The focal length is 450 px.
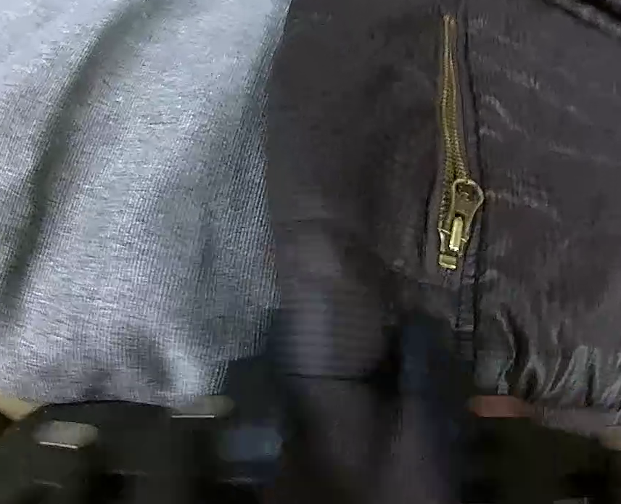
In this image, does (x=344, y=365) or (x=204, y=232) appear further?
(x=204, y=232)

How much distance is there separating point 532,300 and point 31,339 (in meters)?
0.154

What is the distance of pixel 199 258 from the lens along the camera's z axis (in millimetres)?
128

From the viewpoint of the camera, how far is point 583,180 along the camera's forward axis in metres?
0.159

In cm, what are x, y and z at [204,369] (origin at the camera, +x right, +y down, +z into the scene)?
(-2.9, 3.2, 11.5)

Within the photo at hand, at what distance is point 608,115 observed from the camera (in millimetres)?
194

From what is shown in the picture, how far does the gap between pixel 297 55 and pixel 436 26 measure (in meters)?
0.079

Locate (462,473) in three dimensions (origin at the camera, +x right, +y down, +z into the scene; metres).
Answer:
(0.025, 0.039, 0.066)

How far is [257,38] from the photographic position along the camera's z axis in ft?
0.563

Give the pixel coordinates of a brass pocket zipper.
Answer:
(454,210)

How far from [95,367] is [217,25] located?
143 mm

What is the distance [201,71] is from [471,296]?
0.127 meters

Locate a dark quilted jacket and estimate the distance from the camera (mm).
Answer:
(562, 183), 156 mm

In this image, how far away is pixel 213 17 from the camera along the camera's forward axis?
0.562 ft

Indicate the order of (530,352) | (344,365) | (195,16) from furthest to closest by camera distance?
1. (195,16)
2. (530,352)
3. (344,365)

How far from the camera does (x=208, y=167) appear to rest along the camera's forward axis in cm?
14.1

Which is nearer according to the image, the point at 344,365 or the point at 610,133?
the point at 344,365

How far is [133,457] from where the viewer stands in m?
0.069

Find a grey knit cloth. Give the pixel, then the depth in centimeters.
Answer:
(91,145), 13.4 centimeters

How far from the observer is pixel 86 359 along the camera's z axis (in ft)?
0.359
